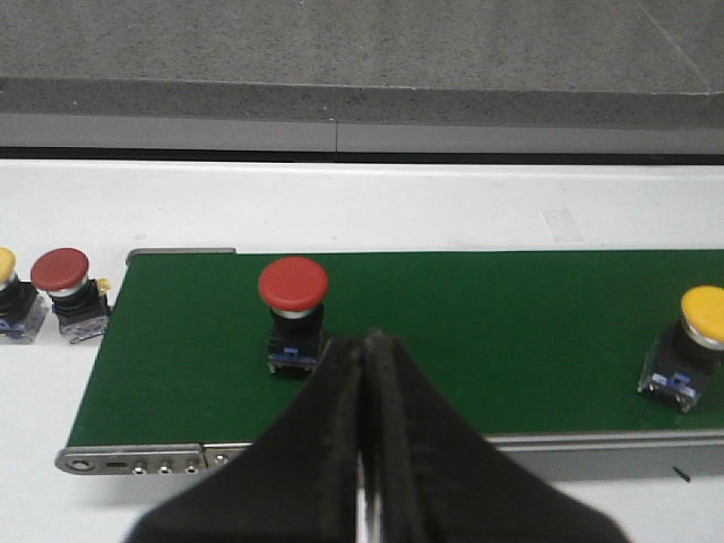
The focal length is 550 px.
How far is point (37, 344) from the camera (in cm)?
43.5
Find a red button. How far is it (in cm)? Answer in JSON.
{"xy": [292, 283], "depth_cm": 31.8}
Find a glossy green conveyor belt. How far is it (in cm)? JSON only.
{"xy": [534, 339], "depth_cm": 37.0}
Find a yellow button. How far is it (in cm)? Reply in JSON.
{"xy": [703, 304], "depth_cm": 32.2}
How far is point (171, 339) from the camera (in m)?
0.360
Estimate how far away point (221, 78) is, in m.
0.538
